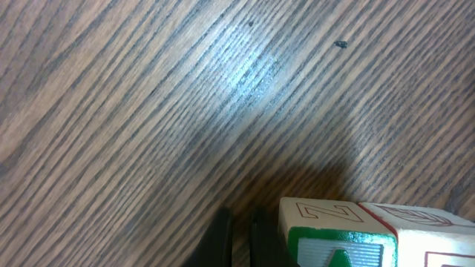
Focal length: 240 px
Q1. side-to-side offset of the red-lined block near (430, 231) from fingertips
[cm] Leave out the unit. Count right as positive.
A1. 5.6

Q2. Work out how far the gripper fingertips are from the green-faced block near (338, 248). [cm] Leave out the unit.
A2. 4.0

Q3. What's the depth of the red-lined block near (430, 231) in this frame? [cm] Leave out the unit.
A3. 6.8

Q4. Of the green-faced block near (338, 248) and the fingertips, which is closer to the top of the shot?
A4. the fingertips

